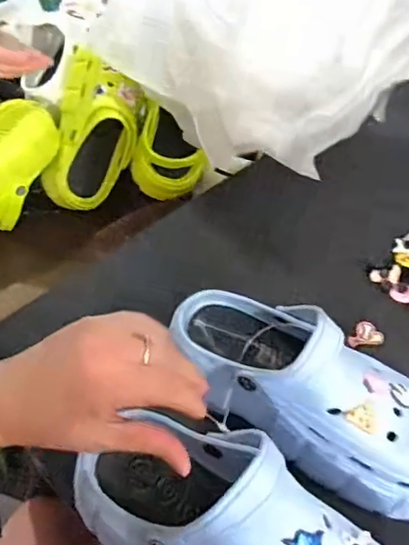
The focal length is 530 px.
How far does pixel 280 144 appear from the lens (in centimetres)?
64.5

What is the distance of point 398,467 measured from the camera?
0.409 m

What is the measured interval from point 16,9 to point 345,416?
30.40 inches

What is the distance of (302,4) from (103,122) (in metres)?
0.282

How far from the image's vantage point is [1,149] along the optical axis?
0.646 metres

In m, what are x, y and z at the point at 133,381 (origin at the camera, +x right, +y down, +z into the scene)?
(-0.044, 0.065, 0.315)

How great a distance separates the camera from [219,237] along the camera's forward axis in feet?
2.205

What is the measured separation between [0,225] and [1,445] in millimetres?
463

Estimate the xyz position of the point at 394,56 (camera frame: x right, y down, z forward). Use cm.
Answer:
(20.2, -23.7, 60.1)

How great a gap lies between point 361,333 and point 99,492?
31.4cm

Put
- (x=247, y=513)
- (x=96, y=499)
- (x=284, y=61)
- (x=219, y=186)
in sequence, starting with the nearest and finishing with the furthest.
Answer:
(x=247, y=513) < (x=96, y=499) < (x=284, y=61) < (x=219, y=186)

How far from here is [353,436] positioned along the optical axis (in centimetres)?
40.9

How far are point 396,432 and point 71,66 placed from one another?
635 millimetres

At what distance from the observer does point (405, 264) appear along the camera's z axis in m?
0.630

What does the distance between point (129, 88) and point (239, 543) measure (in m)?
0.586

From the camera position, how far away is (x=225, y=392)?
1.493ft

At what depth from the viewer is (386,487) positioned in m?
0.418

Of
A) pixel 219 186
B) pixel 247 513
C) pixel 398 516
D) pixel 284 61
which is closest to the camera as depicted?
pixel 247 513

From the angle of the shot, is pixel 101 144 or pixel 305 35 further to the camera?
pixel 101 144

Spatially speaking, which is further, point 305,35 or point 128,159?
point 128,159

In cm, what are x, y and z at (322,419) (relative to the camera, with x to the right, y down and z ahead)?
(8.5, 11.0, 41.3)

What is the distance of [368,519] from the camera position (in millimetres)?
465
